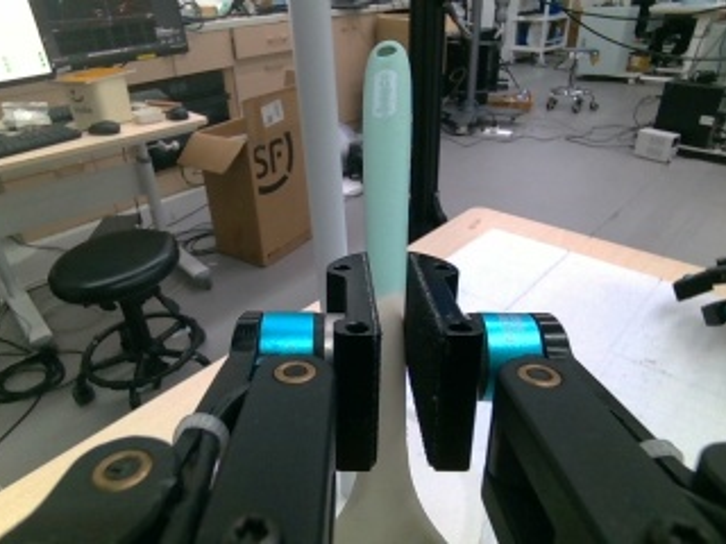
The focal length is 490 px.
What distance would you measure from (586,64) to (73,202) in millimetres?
4974

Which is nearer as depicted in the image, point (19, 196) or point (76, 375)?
point (76, 375)

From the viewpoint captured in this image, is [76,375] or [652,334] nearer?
[652,334]

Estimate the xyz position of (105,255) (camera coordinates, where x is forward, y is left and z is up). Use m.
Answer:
(1.211, 0.650, 0.043)

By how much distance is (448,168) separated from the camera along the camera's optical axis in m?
2.993

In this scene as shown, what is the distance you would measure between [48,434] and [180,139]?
1.132 metres

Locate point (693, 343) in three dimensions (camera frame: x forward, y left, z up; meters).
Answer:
(0.574, -0.375, -0.081)

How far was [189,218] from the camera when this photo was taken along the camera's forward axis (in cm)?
248.1

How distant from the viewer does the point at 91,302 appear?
1108mm

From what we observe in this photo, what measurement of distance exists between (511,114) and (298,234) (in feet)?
8.462

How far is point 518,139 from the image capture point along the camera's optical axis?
3.476 meters

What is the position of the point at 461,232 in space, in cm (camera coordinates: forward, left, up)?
(85.2, -16.8, 6.8)

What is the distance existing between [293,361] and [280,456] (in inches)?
0.76

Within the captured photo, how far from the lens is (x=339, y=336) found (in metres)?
0.078

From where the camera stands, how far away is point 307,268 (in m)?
2.014

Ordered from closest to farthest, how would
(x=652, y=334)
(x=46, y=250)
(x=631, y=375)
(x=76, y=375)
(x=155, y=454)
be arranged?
1. (x=155, y=454)
2. (x=631, y=375)
3. (x=652, y=334)
4. (x=76, y=375)
5. (x=46, y=250)

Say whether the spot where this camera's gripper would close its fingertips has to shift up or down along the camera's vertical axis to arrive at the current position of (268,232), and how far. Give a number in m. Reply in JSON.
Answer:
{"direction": "up", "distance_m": 0.168}

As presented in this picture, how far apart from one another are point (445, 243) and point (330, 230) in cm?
55.5

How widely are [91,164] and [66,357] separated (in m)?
0.723

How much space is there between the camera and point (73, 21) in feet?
5.009

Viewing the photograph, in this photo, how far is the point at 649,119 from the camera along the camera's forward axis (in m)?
3.749

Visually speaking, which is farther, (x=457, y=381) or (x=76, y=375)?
(x=76, y=375)

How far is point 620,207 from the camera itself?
243.9cm

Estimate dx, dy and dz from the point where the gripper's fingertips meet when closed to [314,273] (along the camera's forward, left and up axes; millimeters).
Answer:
(1866, 202, 3)

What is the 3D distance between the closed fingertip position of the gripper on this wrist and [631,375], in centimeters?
51.1

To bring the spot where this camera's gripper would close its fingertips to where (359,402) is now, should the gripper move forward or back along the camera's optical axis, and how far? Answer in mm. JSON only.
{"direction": "back", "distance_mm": 33}

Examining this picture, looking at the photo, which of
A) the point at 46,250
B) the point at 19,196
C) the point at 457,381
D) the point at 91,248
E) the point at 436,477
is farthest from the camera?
the point at 46,250
